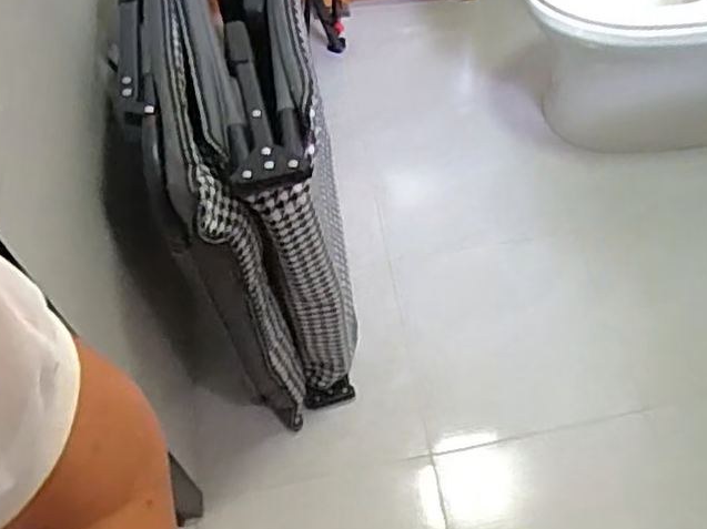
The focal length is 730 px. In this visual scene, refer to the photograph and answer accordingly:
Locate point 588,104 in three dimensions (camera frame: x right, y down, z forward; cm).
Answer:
(52.2, -35.4, 155.4)

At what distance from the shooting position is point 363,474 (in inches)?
52.38

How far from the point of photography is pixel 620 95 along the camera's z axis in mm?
1520

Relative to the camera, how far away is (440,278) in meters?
1.589

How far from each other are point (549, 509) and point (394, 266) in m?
0.614

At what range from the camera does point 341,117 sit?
1964mm

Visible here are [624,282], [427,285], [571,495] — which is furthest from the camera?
[427,285]

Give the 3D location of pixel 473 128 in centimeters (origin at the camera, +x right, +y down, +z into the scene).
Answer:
(30.9, -35.0, 182.8)

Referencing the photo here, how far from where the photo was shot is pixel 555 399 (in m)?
1.343

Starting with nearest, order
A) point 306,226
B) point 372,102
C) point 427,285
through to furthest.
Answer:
point 306,226 → point 427,285 → point 372,102

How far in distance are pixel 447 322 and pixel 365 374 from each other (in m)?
0.202

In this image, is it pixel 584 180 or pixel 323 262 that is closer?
pixel 323 262

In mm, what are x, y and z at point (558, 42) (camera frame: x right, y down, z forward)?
(430, -463, 1461)

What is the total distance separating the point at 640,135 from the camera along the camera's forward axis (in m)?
1.623

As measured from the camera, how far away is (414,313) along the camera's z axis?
1538mm

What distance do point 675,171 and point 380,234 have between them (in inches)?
26.77

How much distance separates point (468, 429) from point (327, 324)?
37.2 cm

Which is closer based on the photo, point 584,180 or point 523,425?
point 523,425

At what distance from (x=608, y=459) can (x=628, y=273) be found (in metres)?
0.376

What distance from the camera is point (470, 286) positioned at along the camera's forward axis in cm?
154.9

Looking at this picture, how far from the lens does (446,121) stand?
6.140 feet

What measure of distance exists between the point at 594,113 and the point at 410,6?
27.82 inches

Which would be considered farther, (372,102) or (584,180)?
(372,102)
